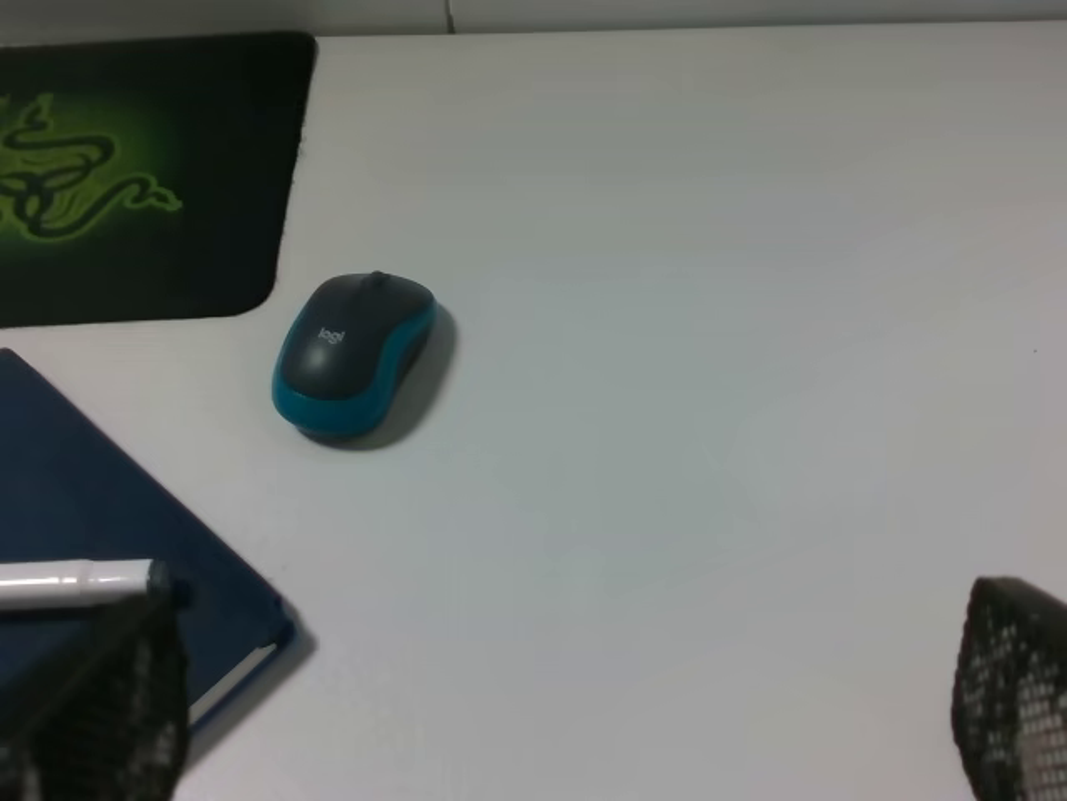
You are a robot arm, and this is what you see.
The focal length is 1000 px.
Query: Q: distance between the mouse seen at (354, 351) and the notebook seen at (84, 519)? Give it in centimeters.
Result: Roughly 13.0 cm.
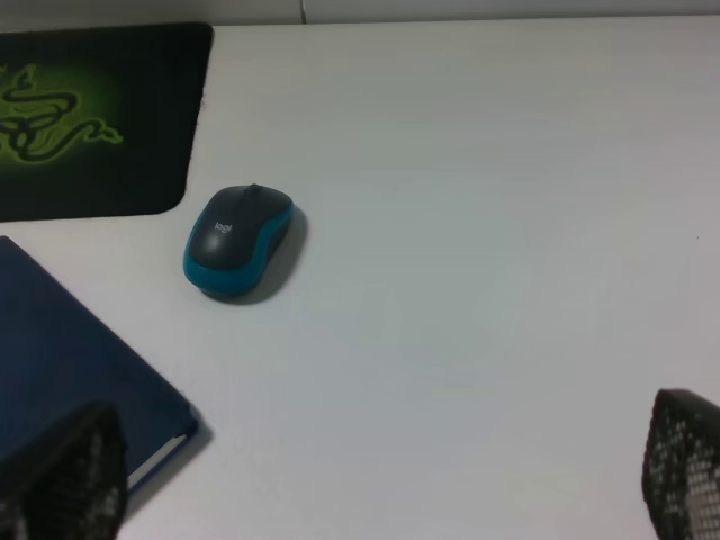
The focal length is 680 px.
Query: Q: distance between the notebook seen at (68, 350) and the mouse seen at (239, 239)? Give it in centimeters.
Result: Roughly 12.4 cm.
